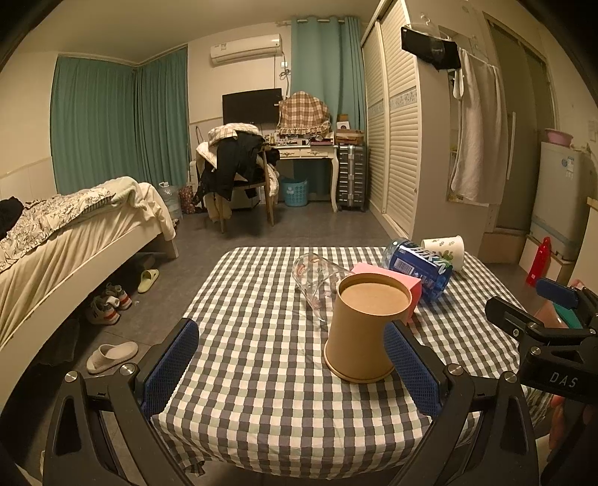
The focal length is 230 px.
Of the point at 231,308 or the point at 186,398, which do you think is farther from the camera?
the point at 231,308

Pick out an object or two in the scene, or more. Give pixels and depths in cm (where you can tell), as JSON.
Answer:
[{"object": "wardrobe", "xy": [396, 150], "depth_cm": 154.7}, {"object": "brown paper cup", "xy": [364, 329], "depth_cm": 18.1}, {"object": "bed", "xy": [75, 239]}, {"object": "clear glass", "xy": [318, 277]}]

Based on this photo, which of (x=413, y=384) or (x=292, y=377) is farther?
(x=292, y=377)

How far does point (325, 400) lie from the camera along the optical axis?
0.618ft

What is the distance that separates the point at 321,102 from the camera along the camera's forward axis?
2174mm

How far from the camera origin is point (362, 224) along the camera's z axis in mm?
2048

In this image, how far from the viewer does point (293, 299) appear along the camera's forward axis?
338 millimetres

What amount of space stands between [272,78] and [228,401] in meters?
2.990

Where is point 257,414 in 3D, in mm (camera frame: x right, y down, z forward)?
(-31, 147, 175)

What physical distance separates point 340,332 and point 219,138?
1.649 m

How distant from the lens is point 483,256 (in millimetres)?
1261

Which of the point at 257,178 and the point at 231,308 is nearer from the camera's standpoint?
the point at 231,308

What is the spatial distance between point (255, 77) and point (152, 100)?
1.660 m

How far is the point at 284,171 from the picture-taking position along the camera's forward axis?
2.647m

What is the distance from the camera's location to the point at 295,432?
0.521 feet

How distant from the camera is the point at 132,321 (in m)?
0.970

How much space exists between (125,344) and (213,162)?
136.1cm

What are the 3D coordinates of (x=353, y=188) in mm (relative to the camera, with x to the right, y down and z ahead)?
(657, -700, 2268)
